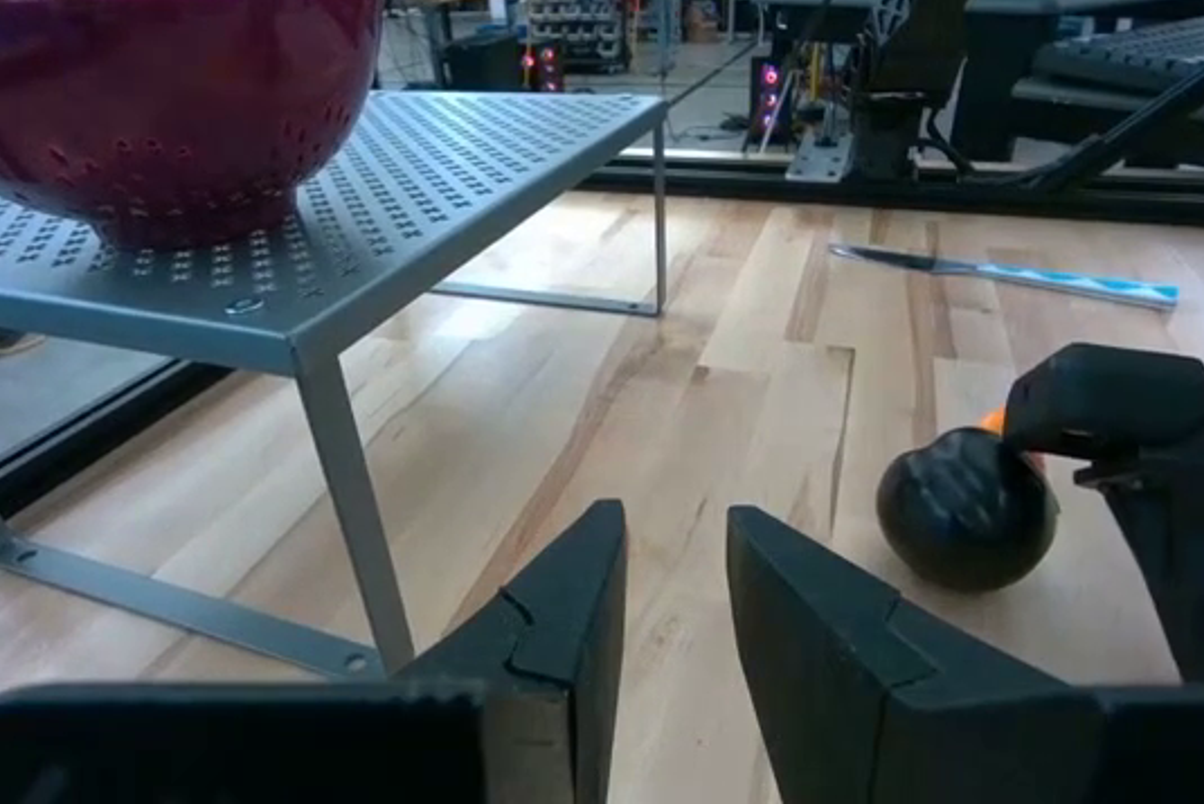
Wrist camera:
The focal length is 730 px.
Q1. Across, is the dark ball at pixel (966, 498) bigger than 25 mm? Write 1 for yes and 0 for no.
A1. 1

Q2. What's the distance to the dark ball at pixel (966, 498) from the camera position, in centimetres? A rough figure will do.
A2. 25

